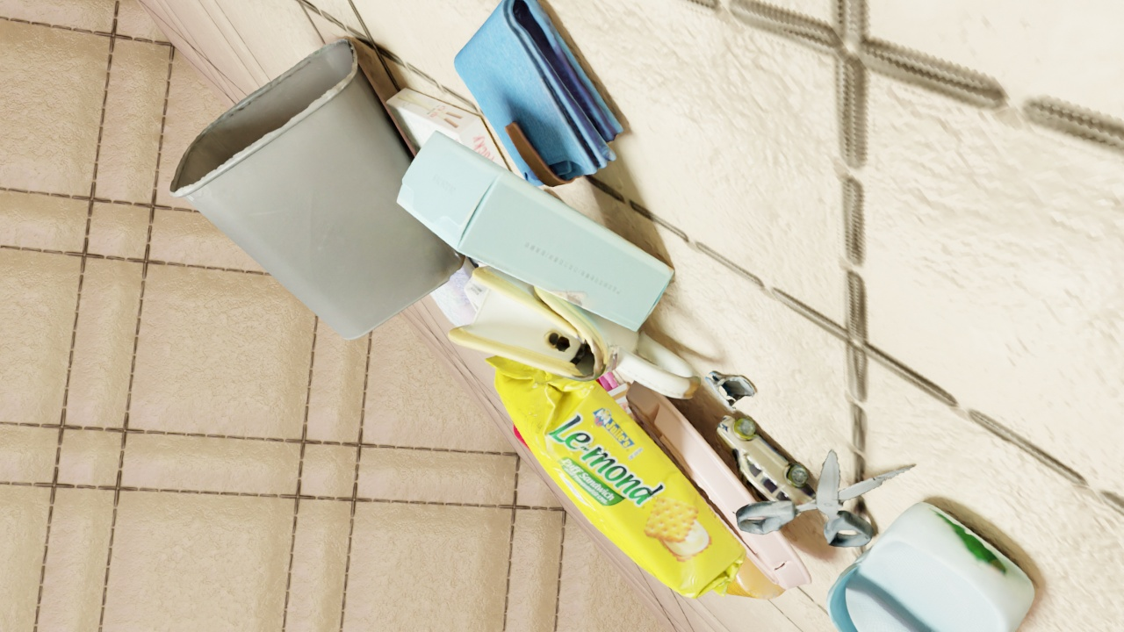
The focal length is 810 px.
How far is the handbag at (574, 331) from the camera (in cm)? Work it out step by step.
Endpoints: (468, 296), (700, 385)
Actual size ~ 18.7 cm
Size in the image = sqrt((700 - 468)**2 + (385 - 296)**2) = 248 px
Distance from the camera = focal length * actual size / size in the image = 810 * 18.7 / 248 = 61.1 cm
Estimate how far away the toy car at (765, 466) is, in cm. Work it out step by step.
Endpoints: (719, 422), (808, 502)
Actual size ~ 9.1 cm
Size in the image = sqrt((808 - 719)**2 + (502 - 422)**2) = 120 px
Distance from the camera = focal length * actual size / size in the image = 810 * 9.1 / 120 = 61.4 cm
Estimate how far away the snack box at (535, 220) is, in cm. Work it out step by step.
Endpoints: (407, 168), (653, 309)
Actual size ~ 17.6 cm
Size in the image = sqrt((653 - 407)**2 + (309 - 168)**2) = 284 px
Distance from the camera = focal length * actual size / size in the image = 810 * 17.6 / 284 = 50.2 cm
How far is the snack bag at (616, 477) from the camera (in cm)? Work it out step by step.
Endpoints: (502, 357), (722, 594)
Actual size ~ 27.1 cm
Size in the image = sqrt((722 - 502)**2 + (594 - 357)**2) = 323 px
Distance from the camera = focal length * actual size / size in the image = 810 * 27.1 / 323 = 68.0 cm
